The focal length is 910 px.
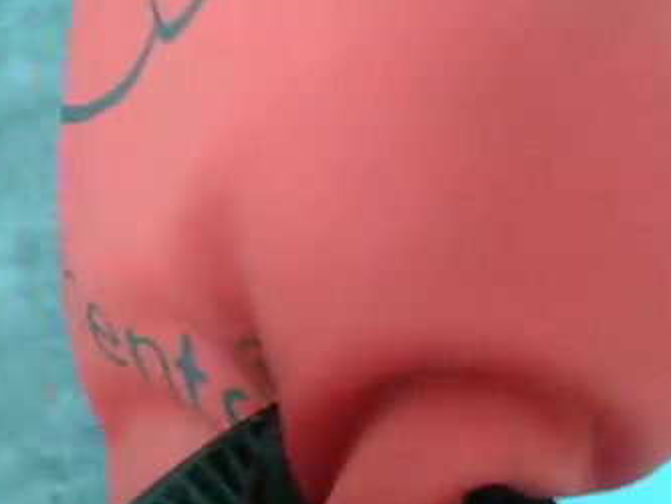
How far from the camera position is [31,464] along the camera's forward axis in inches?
9.91

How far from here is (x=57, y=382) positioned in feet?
0.830

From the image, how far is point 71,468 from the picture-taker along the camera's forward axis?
0.254 metres

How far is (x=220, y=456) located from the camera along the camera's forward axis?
11.7 cm

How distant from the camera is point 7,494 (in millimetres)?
251

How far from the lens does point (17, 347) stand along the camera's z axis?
9.90 inches

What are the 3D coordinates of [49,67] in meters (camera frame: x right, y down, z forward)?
(-0.076, -0.049, 0.253)

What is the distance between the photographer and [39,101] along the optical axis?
25.3 centimetres

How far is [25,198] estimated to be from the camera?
25.2cm

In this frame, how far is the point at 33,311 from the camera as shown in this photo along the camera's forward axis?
0.827 feet
